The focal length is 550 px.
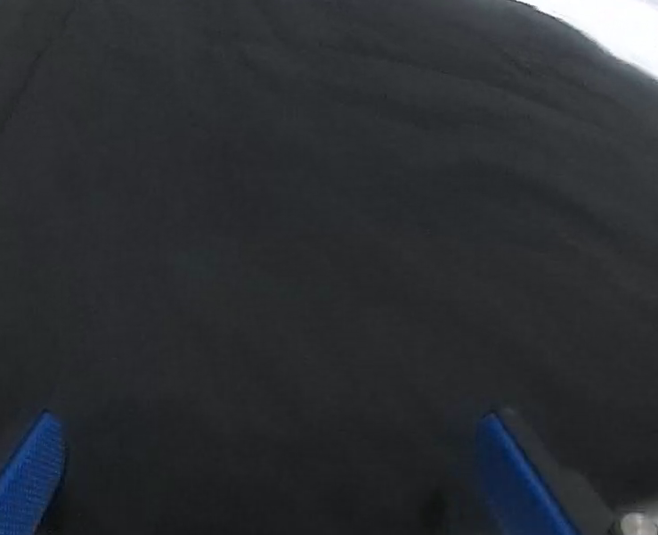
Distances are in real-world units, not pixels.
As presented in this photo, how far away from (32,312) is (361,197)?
0.124 m

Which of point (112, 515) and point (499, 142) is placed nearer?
point (112, 515)

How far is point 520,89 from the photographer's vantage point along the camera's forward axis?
0.277 m

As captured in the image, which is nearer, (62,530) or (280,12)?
(62,530)

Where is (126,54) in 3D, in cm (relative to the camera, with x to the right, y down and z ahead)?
(-8.6, -9.3, 21.4)

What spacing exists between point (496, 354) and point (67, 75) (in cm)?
19.8

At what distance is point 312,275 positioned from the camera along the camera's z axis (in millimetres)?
181

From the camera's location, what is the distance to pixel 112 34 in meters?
0.219

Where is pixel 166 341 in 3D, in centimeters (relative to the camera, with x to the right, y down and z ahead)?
(-4.7, 2.2, 15.3)

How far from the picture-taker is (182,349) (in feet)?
0.500

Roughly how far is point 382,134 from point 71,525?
187mm

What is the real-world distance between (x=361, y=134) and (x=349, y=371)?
10.6cm

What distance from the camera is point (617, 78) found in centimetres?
33.3

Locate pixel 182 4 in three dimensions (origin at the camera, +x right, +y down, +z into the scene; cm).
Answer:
(-7.1, -13.2, 24.5)

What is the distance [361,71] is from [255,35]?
0.173ft

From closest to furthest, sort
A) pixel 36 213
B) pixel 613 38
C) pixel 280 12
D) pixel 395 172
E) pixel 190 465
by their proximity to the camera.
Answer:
pixel 190 465, pixel 36 213, pixel 395 172, pixel 280 12, pixel 613 38

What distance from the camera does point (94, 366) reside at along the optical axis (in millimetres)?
142

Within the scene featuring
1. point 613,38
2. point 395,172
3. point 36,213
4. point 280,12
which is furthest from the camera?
point 613,38

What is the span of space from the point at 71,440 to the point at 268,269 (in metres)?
0.082

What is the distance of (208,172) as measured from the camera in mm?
192

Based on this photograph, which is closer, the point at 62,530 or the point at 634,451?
the point at 62,530

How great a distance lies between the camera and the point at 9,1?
0.691 ft

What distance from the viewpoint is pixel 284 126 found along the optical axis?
8.48 inches
